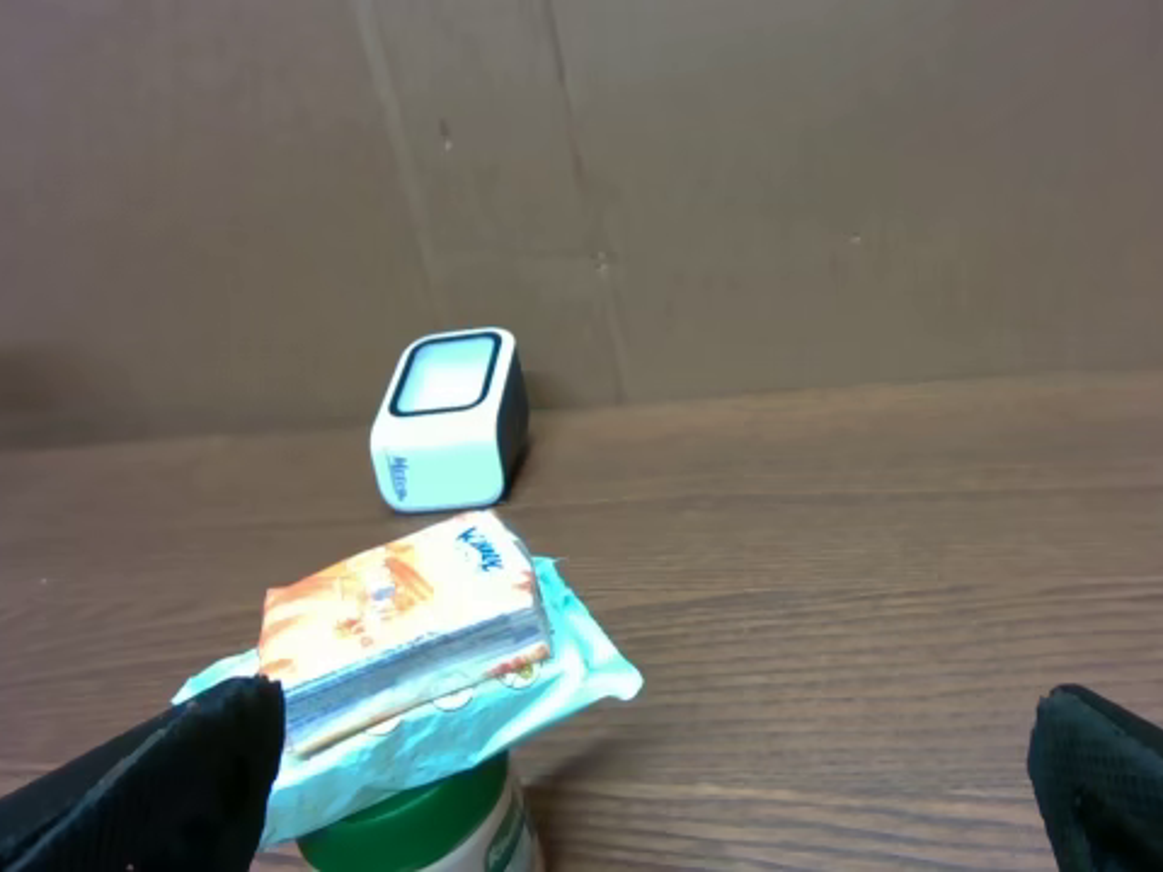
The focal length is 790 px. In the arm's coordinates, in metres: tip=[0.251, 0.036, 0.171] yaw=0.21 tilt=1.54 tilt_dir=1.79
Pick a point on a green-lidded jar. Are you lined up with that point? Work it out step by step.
Green-lidded jar: pixel (449, 827)
Where the gripper would land if lowered vertically: below the image
Error right in the image: about -0.078 m
Error up in the image: about 0.077 m
Image right, in the arm's axes = (cos(yaw), sin(yaw)) = (cos(0.21), sin(0.21)) = (0.978, 0.208)
Image up, in the arm's axes = (-sin(yaw), cos(yaw)) = (-0.208, 0.978)
Move = error right * image right + error up * image up = -0.078 * (0.978, 0.208) + 0.077 * (-0.208, 0.978) = (-0.092, 0.059) m
Goal = tip + move = (0.251, 0.036) + (-0.092, 0.059) = (0.159, 0.095) m
Distance to move = sqrt((-0.092)^2 + 0.059^2) = 0.109 m
Lined up (within 0.02 m)? 0.109 >= 0.02, so no
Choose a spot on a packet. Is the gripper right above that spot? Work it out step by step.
Packet: pixel (449, 735)
Where the gripper would land if lowered vertically: below the image
Error right in the image: about -0.071 m
Error up in the image: about 0.081 m
Image right, in the arm's axes = (cos(yaw), sin(yaw)) = (cos(0.21), sin(0.21)) = (0.978, 0.208)
Image up, in the arm's axes = (-sin(yaw), cos(yaw)) = (-0.208, 0.978)
Move = error right * image right + error up * image up = -0.071 * (0.978, 0.208) + 0.081 * (-0.208, 0.978) = (-0.086, 0.064) m
Goal = tip + move = (0.251, 0.036) + (-0.086, 0.064) = (0.165, 0.100) m
Distance to move = sqrt((-0.086)^2 + 0.064^2) = 0.107 m
Lined up (within 0.02 m)? 0.107 >= 0.02, so no
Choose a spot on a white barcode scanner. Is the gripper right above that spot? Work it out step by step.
White barcode scanner: pixel (449, 434)
Where the gripper would land if lowered vertically: below the image
Error right in the image: about -0.161 m
Error up in the image: about 0.383 m
Image right, in the arm's axes = (cos(yaw), sin(yaw)) = (cos(0.21), sin(0.21)) = (0.978, 0.208)
Image up, in the arm's axes = (-sin(yaw), cos(yaw)) = (-0.208, 0.978)
Move = error right * image right + error up * image up = -0.161 * (0.978, 0.208) + 0.383 * (-0.208, 0.978) = (-0.237, 0.341) m
Goal = tip + move = (0.251, 0.036) + (-0.237, 0.341) = (0.014, 0.377) m
Distance to move = sqrt((-0.237)^2 + 0.341^2) = 0.415 m
Lined up (within 0.02 m)? 0.415 >= 0.02, so no
